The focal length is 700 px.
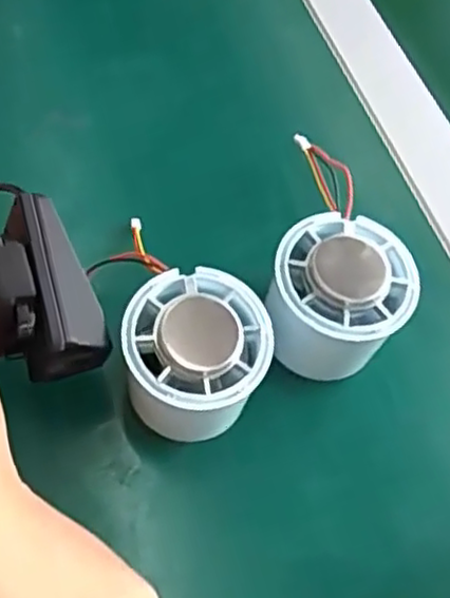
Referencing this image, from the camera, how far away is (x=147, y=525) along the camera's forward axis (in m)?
0.288

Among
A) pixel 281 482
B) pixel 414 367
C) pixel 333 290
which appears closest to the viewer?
pixel 333 290

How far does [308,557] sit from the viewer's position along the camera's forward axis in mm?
290

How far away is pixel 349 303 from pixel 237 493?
90mm

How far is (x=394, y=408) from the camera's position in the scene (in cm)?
32.4

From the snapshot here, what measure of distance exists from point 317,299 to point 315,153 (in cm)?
10.4

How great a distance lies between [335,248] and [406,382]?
8.4 cm

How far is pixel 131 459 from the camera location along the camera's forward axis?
296 millimetres

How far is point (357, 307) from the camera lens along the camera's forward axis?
27.7 cm

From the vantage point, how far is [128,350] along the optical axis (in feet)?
0.849

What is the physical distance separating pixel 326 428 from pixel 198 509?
0.064 metres

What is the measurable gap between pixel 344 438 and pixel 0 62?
0.974 feet

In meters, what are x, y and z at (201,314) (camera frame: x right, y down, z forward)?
(-0.009, 0.005, 0.263)

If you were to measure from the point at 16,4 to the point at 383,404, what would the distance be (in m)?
0.315

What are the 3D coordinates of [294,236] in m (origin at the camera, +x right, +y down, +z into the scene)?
(0.028, -0.026, 0.290)

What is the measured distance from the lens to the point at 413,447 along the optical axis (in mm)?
319

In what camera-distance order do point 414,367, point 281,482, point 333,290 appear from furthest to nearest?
point 414,367 → point 281,482 → point 333,290

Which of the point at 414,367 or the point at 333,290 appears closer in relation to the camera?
the point at 333,290

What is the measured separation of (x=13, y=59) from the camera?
0.409 m

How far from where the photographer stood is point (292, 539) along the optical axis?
0.959 ft

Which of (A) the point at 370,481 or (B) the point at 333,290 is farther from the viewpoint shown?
(A) the point at 370,481

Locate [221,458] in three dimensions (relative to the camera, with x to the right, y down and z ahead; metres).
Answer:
(-0.002, 0.064, 0.300)

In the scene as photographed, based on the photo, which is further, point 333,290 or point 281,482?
point 281,482
